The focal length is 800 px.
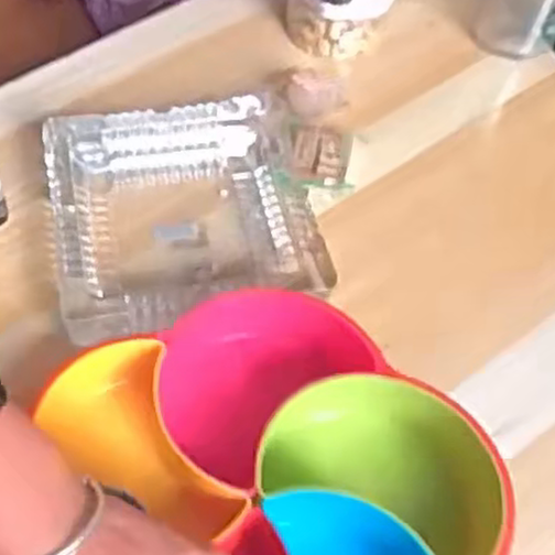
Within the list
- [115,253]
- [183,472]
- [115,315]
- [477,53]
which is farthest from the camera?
[477,53]

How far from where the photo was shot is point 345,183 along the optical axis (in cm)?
61.2

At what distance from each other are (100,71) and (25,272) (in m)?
0.21

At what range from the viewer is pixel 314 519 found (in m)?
0.43

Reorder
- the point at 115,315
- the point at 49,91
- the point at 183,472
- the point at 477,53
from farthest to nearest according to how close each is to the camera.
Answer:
the point at 477,53, the point at 49,91, the point at 115,315, the point at 183,472

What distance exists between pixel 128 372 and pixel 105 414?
1.32 inches

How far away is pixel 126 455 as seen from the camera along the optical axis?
0.49 meters

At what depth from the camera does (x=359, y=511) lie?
42.8 cm

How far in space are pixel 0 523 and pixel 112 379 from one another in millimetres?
183

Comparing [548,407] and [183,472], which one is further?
[548,407]

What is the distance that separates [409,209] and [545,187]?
105 mm

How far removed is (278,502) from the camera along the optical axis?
16.83 inches

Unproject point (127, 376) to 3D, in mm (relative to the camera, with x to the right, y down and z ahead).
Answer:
(-93, 61, 483)

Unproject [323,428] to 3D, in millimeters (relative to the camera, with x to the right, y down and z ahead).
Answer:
(26, 93, 497)

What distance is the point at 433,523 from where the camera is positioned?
1.574 ft

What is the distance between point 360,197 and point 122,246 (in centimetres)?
18.1

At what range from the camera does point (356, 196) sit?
24.18 inches

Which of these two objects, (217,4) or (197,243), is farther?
(217,4)

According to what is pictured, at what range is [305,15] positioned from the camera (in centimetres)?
68.7

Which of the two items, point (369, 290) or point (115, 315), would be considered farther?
point (369, 290)

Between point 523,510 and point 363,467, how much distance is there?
0.10 meters

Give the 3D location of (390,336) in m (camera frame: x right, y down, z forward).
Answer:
(0.075, 0.041, 0.566)

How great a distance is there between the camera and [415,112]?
2.244 ft
